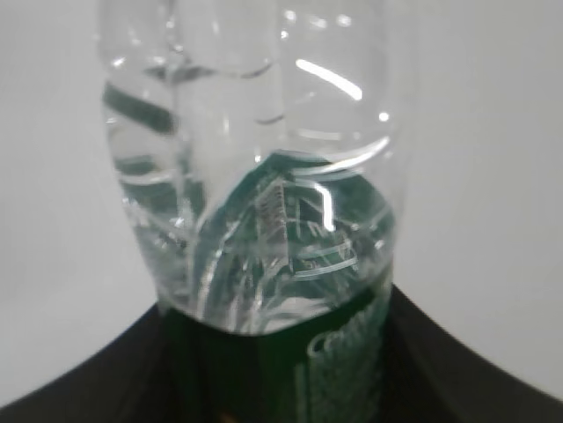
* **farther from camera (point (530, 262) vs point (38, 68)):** point (530, 262)
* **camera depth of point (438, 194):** 25 cm
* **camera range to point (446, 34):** 25 cm
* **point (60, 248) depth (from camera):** 22 cm
